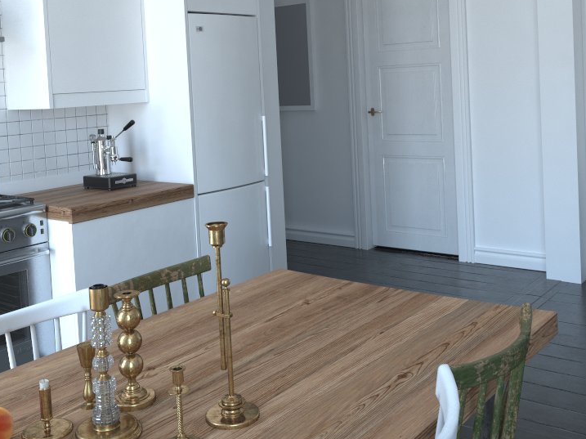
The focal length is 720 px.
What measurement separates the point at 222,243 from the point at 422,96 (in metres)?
4.27

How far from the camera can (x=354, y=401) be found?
5.33 feet

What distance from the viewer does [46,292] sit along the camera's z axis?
346 centimetres

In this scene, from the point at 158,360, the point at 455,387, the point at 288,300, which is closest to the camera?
the point at 455,387

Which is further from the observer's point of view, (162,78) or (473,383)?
(162,78)

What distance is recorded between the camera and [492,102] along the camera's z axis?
5.12 m

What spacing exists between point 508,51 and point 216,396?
4.01 meters

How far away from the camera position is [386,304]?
89.5 inches

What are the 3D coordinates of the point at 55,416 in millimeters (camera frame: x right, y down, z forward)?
(-514, 420, 1628)

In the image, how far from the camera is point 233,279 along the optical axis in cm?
419

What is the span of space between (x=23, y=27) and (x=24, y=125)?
0.55 metres

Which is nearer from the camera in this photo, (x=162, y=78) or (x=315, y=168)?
(x=162, y=78)

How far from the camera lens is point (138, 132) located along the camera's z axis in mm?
4113

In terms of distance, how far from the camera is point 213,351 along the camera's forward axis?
1954 mm

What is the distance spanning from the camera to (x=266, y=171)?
432 cm

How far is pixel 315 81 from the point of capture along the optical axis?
19.8 feet

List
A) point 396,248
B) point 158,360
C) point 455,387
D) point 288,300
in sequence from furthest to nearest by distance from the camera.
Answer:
1. point 396,248
2. point 288,300
3. point 158,360
4. point 455,387

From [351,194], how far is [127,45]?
8.79 ft

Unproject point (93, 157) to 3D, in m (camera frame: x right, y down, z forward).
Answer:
(-1.08, -0.34, 3.89)

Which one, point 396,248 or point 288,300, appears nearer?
point 288,300

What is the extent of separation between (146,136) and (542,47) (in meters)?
2.62

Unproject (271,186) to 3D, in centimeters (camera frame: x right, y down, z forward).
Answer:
(-13, -21, 455)

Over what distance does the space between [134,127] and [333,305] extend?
226 centimetres
